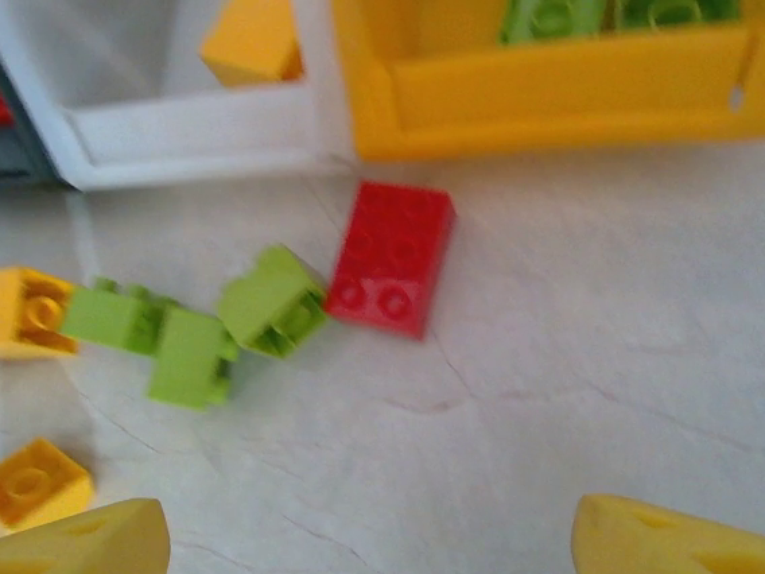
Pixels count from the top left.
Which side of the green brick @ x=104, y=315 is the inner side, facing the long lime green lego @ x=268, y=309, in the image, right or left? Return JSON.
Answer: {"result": "right"}
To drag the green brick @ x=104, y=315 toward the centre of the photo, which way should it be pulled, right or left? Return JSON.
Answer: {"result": "right"}
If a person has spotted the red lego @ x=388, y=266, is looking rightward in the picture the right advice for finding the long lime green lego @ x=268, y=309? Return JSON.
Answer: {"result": "no"}
